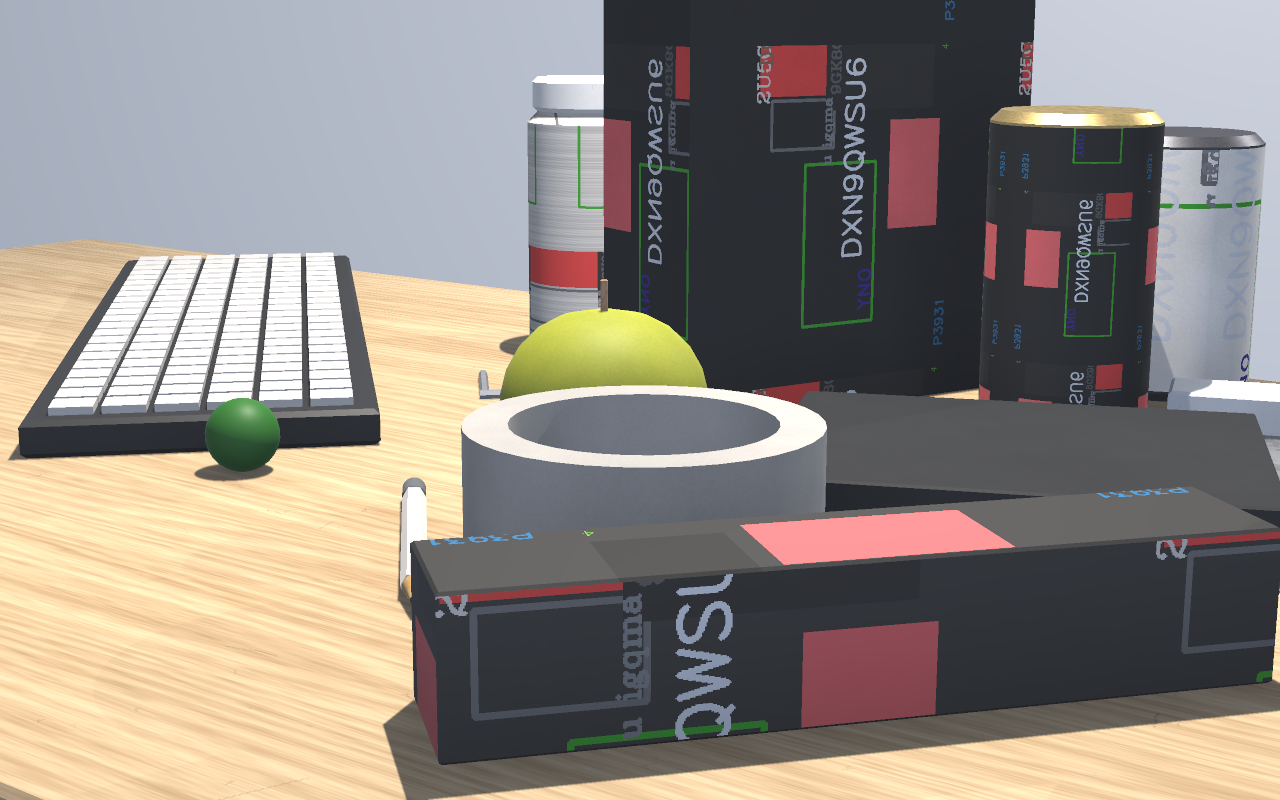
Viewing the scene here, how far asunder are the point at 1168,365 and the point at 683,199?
0.221 metres

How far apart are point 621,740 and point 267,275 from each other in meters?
0.661

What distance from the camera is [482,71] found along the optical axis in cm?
360.0

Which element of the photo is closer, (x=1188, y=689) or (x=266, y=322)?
(x=1188, y=689)

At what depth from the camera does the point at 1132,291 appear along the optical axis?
27.62 inches

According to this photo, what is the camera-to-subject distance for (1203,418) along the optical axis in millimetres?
638

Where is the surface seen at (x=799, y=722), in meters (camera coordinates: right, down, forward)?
(0.037, 0.074, 0.422)

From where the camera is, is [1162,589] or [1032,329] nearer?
[1162,589]

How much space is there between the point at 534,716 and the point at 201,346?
436 millimetres

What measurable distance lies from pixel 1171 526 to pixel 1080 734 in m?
0.059

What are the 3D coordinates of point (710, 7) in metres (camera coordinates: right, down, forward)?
(0.026, -0.147, 0.689)

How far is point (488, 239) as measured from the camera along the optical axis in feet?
12.033

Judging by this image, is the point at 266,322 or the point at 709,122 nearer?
the point at 709,122

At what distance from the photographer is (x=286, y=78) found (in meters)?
3.726

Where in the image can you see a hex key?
[485, 387]

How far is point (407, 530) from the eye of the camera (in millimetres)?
556

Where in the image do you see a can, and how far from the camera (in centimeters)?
(1070, 254), 69.4 centimeters

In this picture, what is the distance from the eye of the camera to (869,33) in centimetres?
72.9

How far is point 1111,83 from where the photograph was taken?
326.1cm
